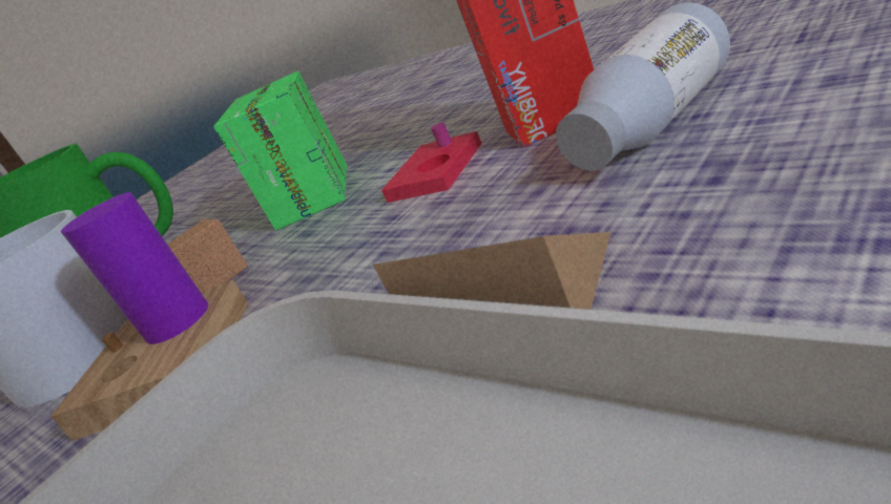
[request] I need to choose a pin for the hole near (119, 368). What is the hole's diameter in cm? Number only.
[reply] 1.8
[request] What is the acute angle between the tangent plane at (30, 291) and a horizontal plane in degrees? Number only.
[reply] 90
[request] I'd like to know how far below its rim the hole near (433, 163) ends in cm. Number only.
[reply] 0.6
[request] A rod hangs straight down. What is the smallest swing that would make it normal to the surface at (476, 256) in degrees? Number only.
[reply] 90
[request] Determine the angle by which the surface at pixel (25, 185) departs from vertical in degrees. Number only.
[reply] 1
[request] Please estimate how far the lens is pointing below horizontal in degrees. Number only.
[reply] 26
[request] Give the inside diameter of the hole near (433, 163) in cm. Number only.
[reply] 2.3
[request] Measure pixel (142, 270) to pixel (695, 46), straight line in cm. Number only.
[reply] 29.2
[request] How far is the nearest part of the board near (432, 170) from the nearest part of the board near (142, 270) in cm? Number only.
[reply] 10.6
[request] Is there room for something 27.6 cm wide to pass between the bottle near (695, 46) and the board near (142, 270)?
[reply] no
